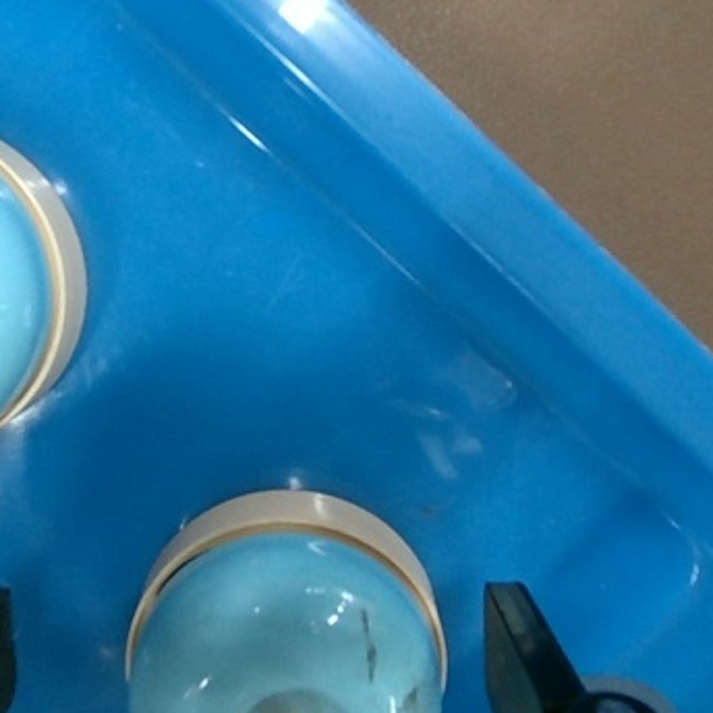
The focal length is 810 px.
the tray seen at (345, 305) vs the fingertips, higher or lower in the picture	higher
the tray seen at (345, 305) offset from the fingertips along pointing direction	0.6 centimetres
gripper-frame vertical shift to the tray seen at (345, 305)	up by 6.0 centimetres
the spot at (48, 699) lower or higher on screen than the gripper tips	lower
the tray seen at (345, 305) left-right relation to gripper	right
